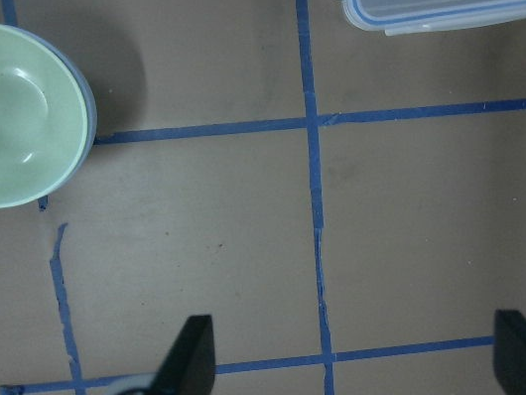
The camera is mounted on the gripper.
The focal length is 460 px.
Find the gripper displacement, left-right and up-down in the camera view, that aligns it with the green bowl at (32, 116). Roughly is fine. Use a full sentence.
Answer: To center the green bowl at (32, 116) on the tool axis, the gripper moves 0.25 metres left and 0.07 metres up.
Still short of the green bowl at (32, 116) after the jaws advance 0.1 metres straight ahead? Write 1 for yes and 0 for no.
Answer: 1
